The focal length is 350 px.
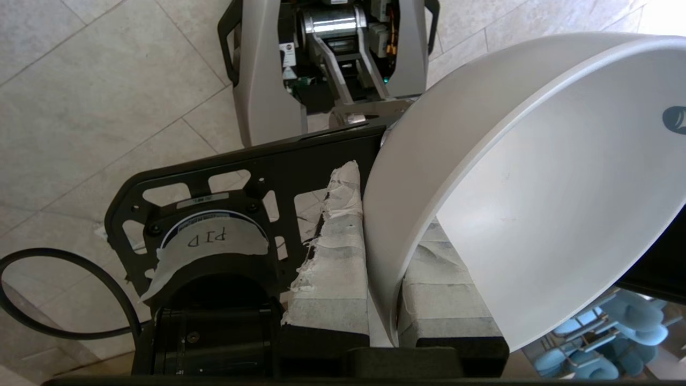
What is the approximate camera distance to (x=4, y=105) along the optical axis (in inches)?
37.20

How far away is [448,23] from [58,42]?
1167mm

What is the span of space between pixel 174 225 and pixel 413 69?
0.888 meters

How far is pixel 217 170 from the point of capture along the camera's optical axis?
0.913 ft

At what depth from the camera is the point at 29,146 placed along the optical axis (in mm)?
1026

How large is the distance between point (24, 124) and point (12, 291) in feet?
2.448

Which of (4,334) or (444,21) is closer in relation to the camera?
(444,21)

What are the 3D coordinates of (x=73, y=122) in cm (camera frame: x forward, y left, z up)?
(102.4, 80.9, 22.4)

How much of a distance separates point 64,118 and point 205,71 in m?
0.428

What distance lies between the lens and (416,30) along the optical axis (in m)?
0.942

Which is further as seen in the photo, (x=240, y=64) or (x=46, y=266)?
(x=46, y=266)

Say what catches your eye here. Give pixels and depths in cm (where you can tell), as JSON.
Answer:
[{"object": "pale tiled floor", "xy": [96, 80], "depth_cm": 97.8}, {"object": "small plain white ceramic bowl", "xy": [536, 187]}]

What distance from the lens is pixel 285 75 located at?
0.931 meters

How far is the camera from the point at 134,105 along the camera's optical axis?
105.1 cm

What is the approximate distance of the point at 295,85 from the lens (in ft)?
3.199

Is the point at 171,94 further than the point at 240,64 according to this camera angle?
Yes

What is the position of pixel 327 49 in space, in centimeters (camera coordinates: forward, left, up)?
(86.3, 4.4, 36.9)

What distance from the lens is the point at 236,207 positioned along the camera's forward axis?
0.908 ft
